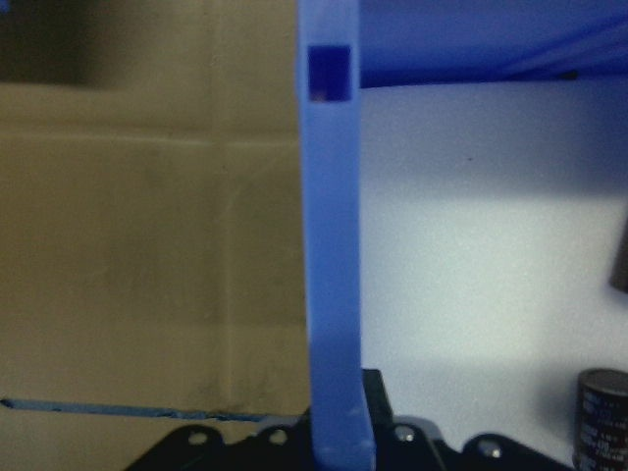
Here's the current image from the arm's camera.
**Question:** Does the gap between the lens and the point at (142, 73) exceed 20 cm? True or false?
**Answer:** True

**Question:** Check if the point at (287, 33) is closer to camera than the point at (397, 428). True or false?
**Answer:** False

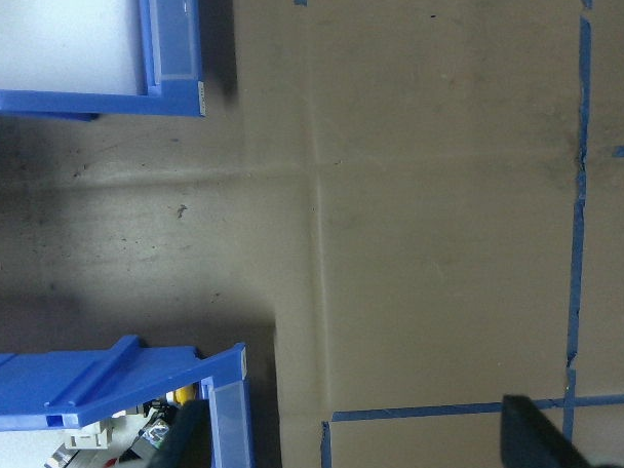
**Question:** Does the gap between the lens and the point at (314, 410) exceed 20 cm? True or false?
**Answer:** True

